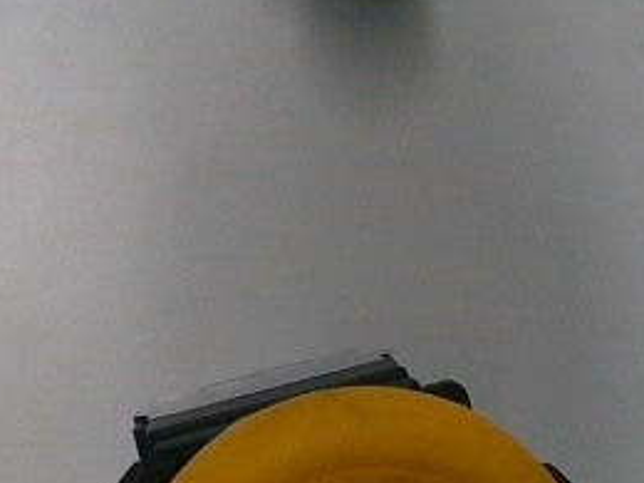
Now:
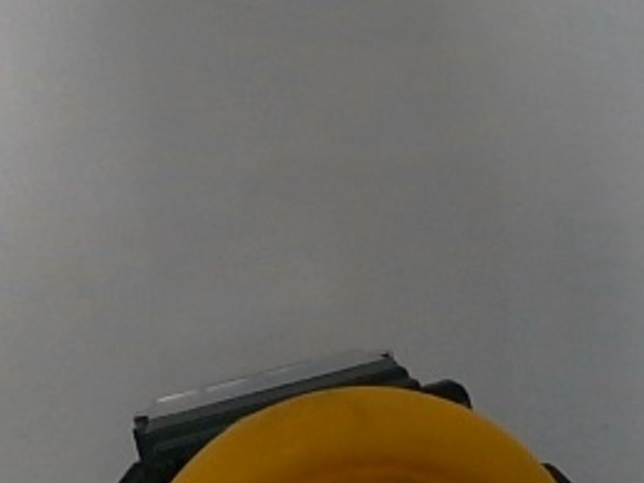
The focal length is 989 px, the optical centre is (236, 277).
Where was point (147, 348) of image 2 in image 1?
[228, 342]
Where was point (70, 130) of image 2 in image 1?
[194, 201]
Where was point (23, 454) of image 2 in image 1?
[143, 399]
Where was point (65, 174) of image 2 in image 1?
[188, 229]
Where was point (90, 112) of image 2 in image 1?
[207, 192]
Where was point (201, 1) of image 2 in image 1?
[285, 130]
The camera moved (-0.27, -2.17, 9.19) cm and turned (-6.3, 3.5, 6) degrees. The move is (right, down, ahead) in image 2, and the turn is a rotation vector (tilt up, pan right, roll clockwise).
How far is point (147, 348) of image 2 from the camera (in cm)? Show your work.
Same point in image 1: (228, 342)
Lens distortion: small
With the camera's turn undone = (228, 342) rotated by (6.3, -3.5, -6) degrees = (169, 237)
Shift in y = 237 − 348 = -111 px
Pixels from centre = 237 − 277 = -40 px
Depth = (focal length × move down − pixels from centre × move ahead) ÷ shift = (989 × (-2.17) − (-40) × 9.19) ÷ (-111) = (-2146.13 − (-367.6)) ÷ (-111) = -1778.53 ÷ (-111) = 16.0 cm
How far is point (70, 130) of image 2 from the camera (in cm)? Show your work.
Same point in image 1: (194, 201)
Lens distortion: small
With the camera's turn undone = (194, 201) rotated by (6.3, -3.5, -6) degrees = (119, 98)
Shift in x = 119 − 70 = 49 px
Pixels from centre = 119 − 236 = -117 px
Depth = (focal length × move right − pixels from centre × move ahead) ÷ shift = (989 × (-0.27) − (-117) × 9.19) ÷ 49 = (-267.03 − (-1075.23)) ÷ 49 = 808.2 ÷ 49 = 16.5 cm
